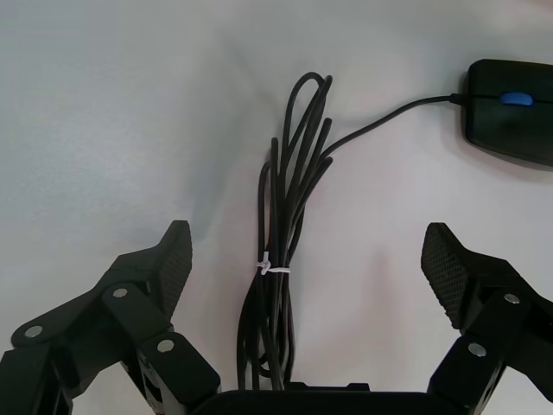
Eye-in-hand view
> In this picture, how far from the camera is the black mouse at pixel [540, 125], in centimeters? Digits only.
20.8
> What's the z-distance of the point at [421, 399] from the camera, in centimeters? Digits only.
6.9
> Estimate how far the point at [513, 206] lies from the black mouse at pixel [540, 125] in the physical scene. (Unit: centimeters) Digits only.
4.7
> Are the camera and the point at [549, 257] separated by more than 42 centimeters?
Nope.
